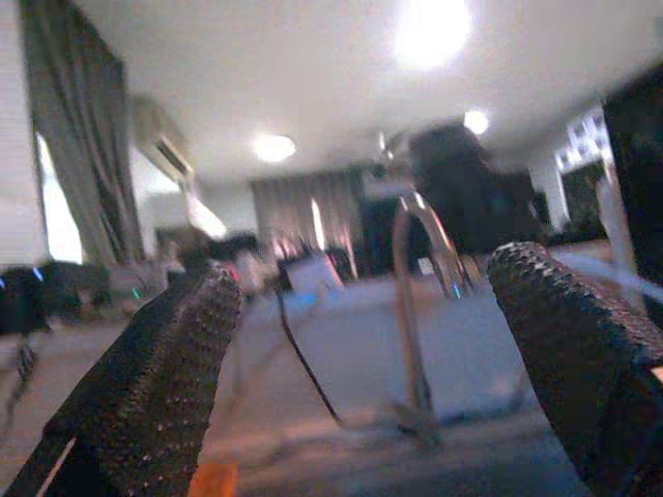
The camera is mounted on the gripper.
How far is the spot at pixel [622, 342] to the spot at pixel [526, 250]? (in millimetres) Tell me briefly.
Roughly 33 millimeters in a straight line.

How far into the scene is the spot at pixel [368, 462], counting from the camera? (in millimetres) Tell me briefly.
Estimated at 523 millimeters.

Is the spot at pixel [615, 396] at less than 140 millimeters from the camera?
Yes.

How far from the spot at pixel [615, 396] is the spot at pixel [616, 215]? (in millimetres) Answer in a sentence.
My estimate is 584 millimeters.

